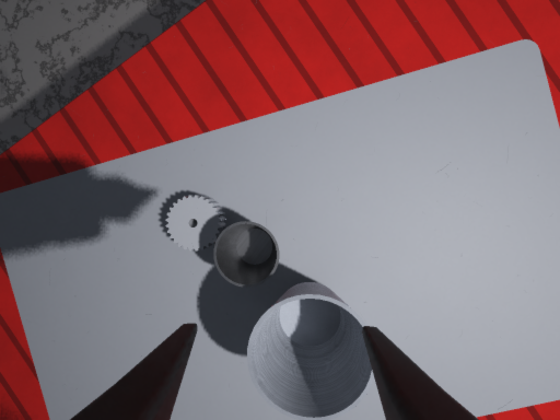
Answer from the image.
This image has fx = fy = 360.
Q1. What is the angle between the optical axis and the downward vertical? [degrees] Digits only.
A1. 5

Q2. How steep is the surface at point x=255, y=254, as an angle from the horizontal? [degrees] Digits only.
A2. 0

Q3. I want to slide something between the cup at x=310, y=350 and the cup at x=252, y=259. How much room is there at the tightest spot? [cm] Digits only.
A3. 1.8

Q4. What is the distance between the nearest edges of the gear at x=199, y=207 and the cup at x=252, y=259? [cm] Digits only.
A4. 1.1

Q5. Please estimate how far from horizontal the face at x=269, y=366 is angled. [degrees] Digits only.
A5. 81

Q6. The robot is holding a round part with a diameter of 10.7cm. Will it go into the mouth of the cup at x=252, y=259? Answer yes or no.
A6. no

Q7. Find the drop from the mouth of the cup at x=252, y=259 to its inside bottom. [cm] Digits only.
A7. 4.5

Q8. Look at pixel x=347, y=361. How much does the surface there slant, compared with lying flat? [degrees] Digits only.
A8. 81

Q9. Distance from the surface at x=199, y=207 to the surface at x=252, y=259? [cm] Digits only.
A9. 6.9

